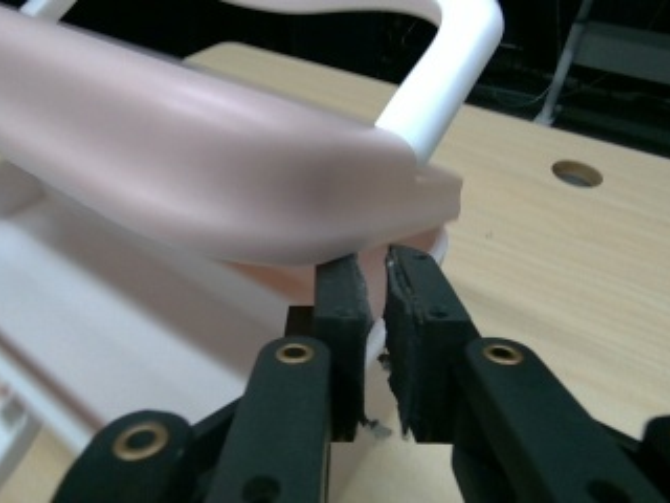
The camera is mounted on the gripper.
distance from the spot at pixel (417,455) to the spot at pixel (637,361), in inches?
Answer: about 6.6 in
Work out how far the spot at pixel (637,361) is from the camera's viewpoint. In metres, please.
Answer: about 0.305 m
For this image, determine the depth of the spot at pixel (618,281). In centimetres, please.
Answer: about 35.7 cm
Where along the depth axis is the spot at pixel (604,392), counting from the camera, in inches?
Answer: about 11.3 in
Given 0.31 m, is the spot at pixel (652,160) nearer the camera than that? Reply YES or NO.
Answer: NO
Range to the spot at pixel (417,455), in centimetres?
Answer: about 25.7 cm
